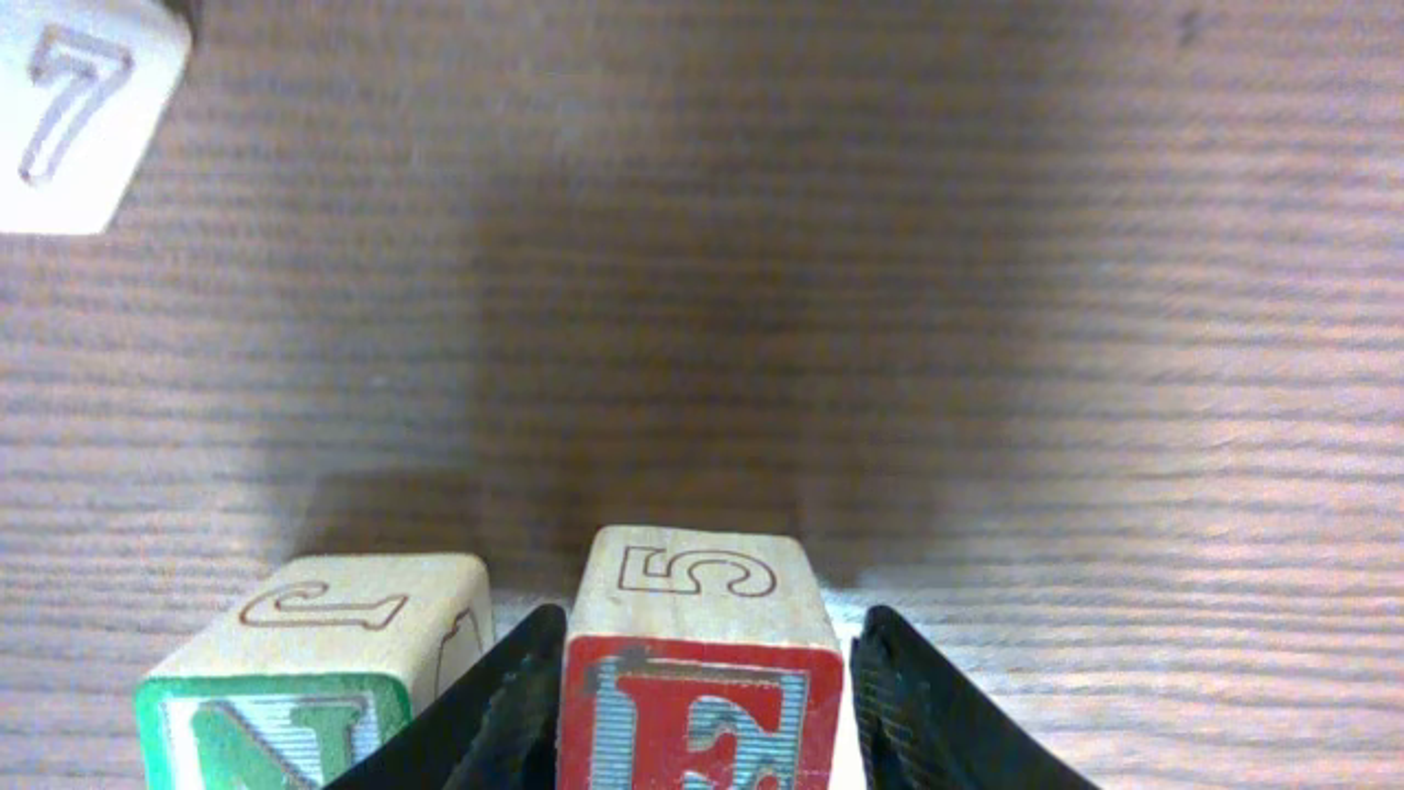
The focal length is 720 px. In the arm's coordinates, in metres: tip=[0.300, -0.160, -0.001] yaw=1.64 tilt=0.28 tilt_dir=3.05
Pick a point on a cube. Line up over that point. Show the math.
Cube: at (705, 659)
Spot straight below the gripper: (700, 648)
Error right in the image: about 0.001 m
Error up in the image: about 0.010 m
Image right, in the arm's axes = (cos(yaw), sin(yaw)) = (cos(1.64), sin(1.64)) = (-0.069, 0.998)
Image up, in the arm's axes = (-sin(yaw), cos(yaw)) = (-0.998, -0.069)
Move = error right * image right + error up * image up = 0.001 * (-0.069, 0.998) + 0.010 * (-0.998, -0.069) = (-0.010, 0.000) m
Target = tip + move = (0.300, -0.160) + (-0.010, 0.000) = (0.290, -0.160) m
Distance to move = sqrt((-0.010)^2 + 0.000^2) = 0.010 m
Lined up already (within 0.02 m)? 0.010 < 0.02, so yes
